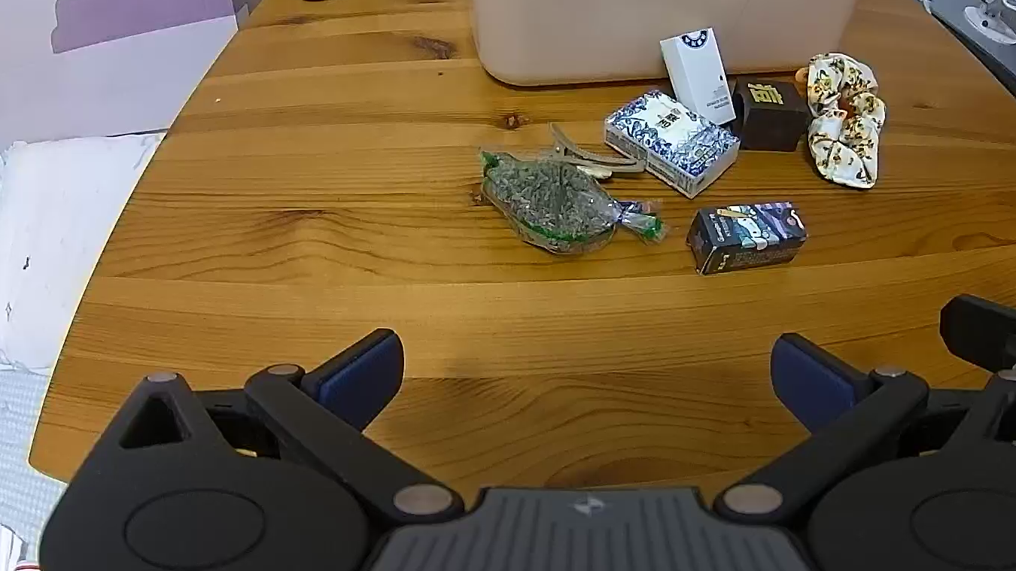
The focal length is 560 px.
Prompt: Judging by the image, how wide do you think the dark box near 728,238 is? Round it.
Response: 3 centimetres

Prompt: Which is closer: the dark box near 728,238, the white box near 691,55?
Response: The dark box

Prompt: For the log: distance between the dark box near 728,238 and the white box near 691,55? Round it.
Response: 13 centimetres

